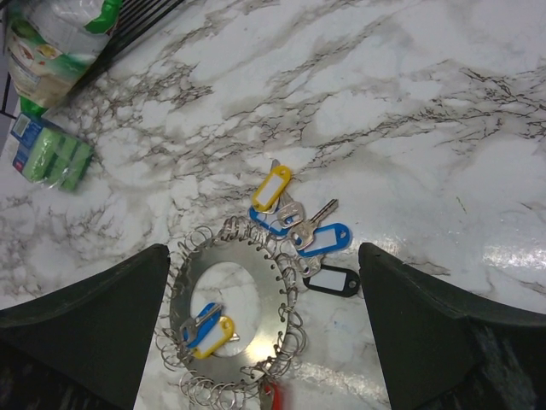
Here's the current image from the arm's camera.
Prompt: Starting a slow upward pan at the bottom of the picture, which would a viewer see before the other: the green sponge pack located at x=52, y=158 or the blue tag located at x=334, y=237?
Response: The blue tag.

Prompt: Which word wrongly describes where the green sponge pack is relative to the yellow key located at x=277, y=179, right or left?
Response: Right.

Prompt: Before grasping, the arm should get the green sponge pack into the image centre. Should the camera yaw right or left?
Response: Left.

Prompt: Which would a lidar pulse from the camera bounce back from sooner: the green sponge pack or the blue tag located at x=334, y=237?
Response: The blue tag.

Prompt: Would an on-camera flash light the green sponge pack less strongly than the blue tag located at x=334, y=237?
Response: Yes.

